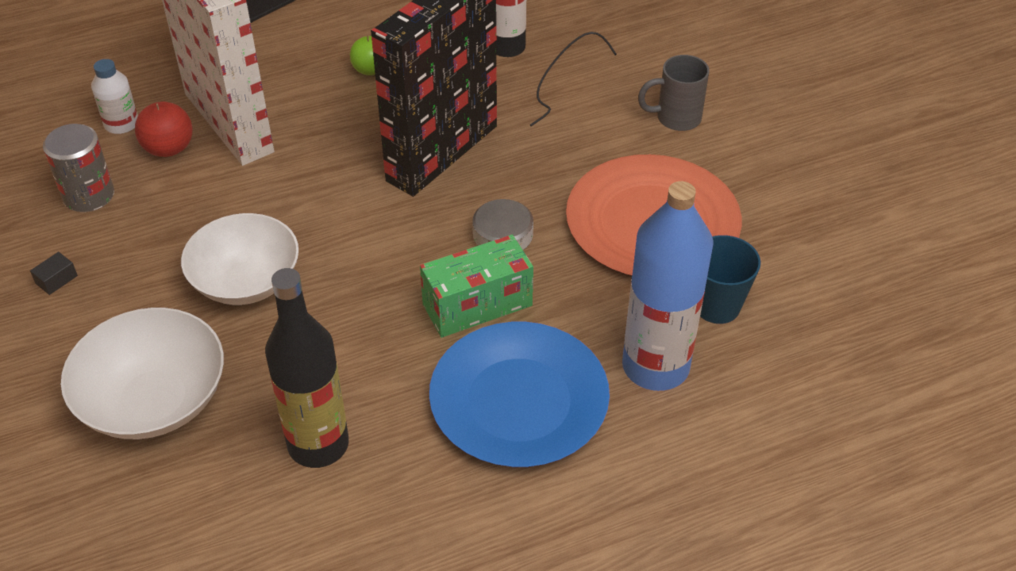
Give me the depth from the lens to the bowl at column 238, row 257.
Seen from the camera, the bowl at column 238, row 257 lies at a depth of 172 cm.
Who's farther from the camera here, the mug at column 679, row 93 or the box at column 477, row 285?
Of the mug at column 679, row 93 and the box at column 477, row 285, the one farther from the camera is the mug.
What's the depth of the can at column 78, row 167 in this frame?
From where the picture was taken, the can at column 78, row 167 is about 172 cm away.
